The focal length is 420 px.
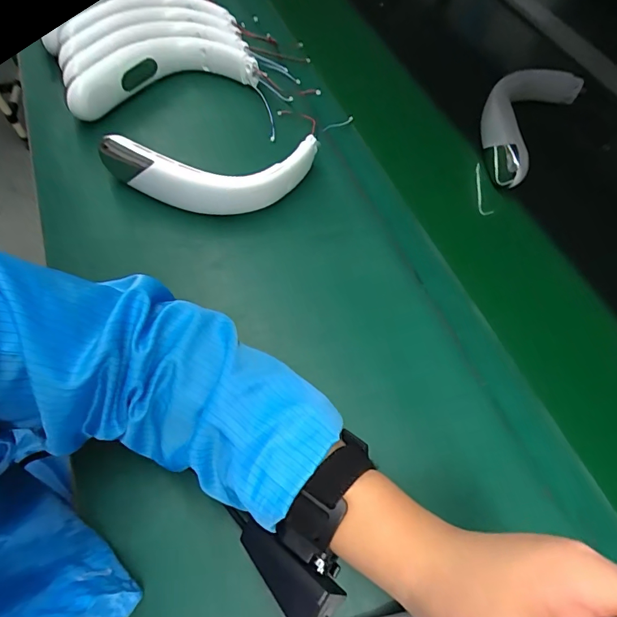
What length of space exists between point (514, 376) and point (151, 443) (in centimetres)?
30.7

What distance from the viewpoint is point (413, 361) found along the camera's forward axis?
398 mm

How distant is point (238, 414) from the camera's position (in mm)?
253

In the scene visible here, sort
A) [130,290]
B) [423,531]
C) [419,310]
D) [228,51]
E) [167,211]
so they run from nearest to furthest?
1. [423,531]
2. [130,290]
3. [419,310]
4. [167,211]
5. [228,51]

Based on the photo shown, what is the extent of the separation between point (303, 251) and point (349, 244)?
51 millimetres

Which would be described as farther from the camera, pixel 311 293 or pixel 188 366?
pixel 311 293

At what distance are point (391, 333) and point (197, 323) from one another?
0.197 meters

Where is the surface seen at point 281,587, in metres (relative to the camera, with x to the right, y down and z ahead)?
(-0.016, 0.167, 0.248)

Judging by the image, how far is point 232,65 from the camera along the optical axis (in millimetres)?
549

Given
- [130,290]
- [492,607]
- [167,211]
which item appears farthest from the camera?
[167,211]

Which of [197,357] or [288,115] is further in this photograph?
[288,115]

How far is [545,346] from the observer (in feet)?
3.632

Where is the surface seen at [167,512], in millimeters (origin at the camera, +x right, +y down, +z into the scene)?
(-110, 159, 325)

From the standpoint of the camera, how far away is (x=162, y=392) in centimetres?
27.4

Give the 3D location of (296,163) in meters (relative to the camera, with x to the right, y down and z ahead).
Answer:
(-0.013, -0.158, 0.453)

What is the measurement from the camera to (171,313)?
0.294 m

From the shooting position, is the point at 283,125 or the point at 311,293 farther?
the point at 283,125

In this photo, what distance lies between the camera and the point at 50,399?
0.233m

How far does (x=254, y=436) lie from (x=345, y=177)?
14.36 inches

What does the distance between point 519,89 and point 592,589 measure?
1.882 ft

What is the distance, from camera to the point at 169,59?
59.3 centimetres

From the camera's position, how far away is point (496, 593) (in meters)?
0.174

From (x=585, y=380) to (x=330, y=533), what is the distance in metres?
1.072
